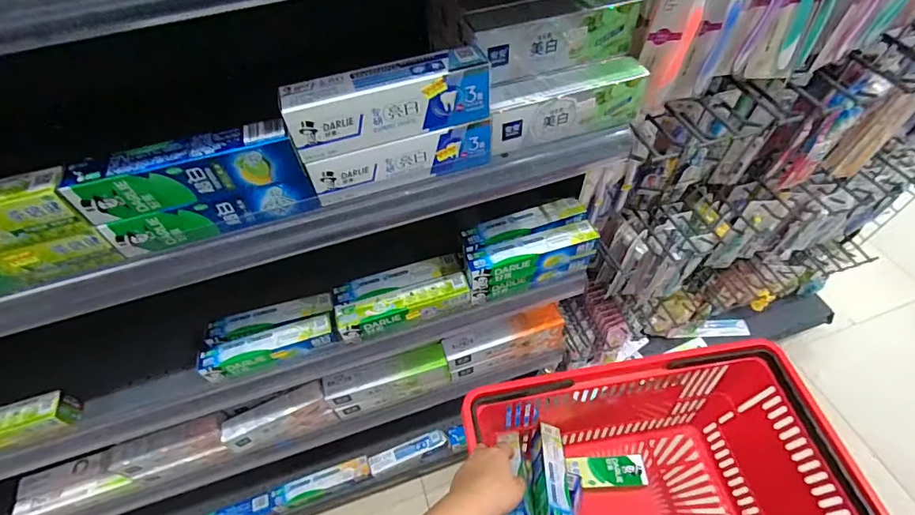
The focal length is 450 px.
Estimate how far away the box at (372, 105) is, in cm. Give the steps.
Edge pixels: (286, 127), (490, 76)
Actual span ≈ 19.5 cm
Span in the image = √((490 - 286)² + (127 - 76)²) = 210 px
Depth = focal length × actual span / span in the image = 450 × 19.5 / 210 = 41.8 cm
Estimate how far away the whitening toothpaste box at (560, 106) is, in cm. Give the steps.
Edge pixels: (491, 122), (646, 83)
Actual span ≈ 17.4 cm
Span in the image = √((646 - 491)² + (122 - 83)²) = 160 px
Depth = focal length × actual span / span in the image = 450 × 17.4 / 160 = 48.9 cm
